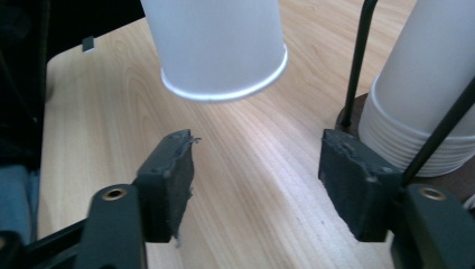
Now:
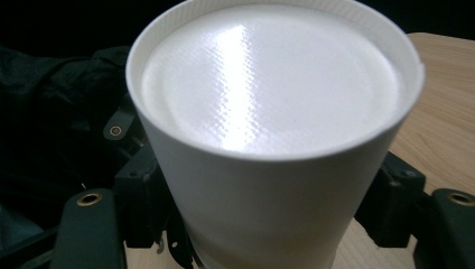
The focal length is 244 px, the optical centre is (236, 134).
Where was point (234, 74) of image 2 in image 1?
out of view
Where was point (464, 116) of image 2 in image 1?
[348, 26]
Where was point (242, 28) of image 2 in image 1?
out of view
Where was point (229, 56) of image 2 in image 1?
out of view
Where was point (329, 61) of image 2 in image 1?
out of view
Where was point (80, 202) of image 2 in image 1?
on the gripper
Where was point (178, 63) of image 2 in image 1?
out of view
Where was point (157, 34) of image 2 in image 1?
out of view
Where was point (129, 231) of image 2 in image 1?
on the gripper
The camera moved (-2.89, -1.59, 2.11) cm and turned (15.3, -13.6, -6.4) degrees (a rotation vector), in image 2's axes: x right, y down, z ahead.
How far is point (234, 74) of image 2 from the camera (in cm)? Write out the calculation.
In image 1: out of view, so can't triangulate
Depth ≈ 6.0 cm
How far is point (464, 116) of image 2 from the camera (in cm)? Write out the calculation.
In image 1: (348, 26)
Lens distortion: small
Corrected for the turn = (348, 26) rotated by (-15.3, 13.6, 6.4) degrees = (425, 104)
Shift in x = 425 − 464 = -39 px
Pixels from centre = 425 − 236 = 189 px
Depth = (focal length × move right − pixels from centre × move ahead) ÷ shift = (244 × (-2.89) − 189 × 2.11) ÷ (-39) = (-705.16 − 398.79) ÷ (-39) = -1103.95 ÷ (-39) = 28.3 cm
